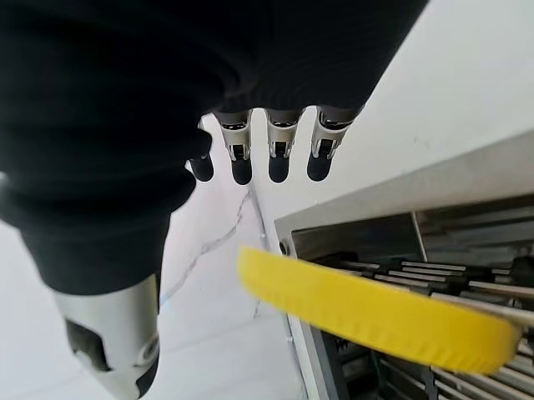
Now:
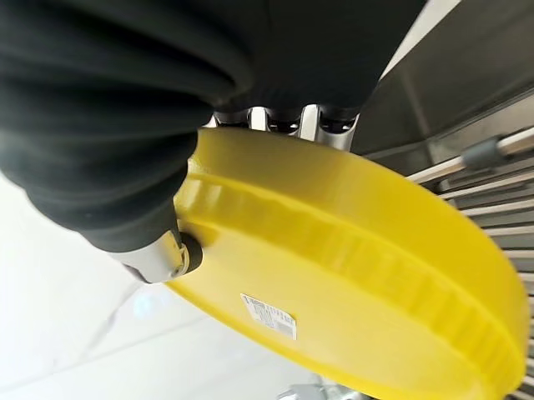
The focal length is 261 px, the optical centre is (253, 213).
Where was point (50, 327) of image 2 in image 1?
hidden
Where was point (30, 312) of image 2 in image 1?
hidden
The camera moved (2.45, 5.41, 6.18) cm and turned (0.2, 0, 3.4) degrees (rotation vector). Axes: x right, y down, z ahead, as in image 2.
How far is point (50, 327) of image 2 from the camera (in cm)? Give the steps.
Match in image 1: hidden, so can't triangulate
Estimated depth ≈ 37.3 cm
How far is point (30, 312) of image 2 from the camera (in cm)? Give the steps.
Match in image 1: hidden, so can't triangulate
Estimated depth ≈ 36.9 cm
